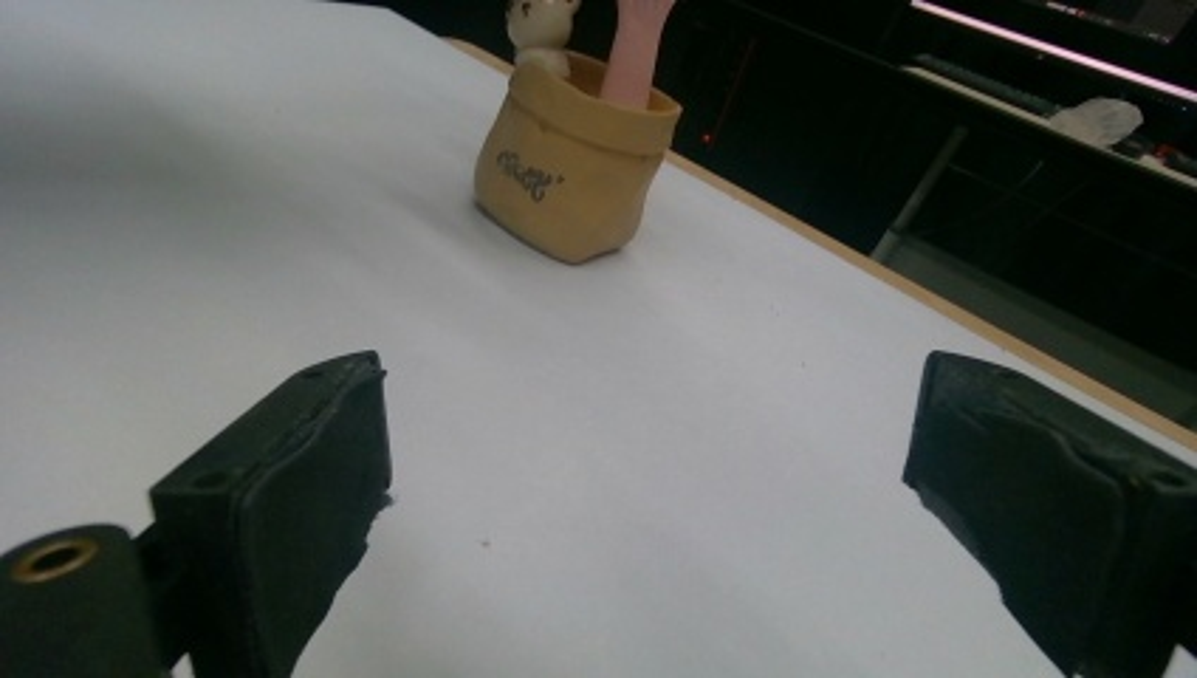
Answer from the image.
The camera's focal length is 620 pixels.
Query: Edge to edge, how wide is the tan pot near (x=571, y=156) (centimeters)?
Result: 7.6 cm
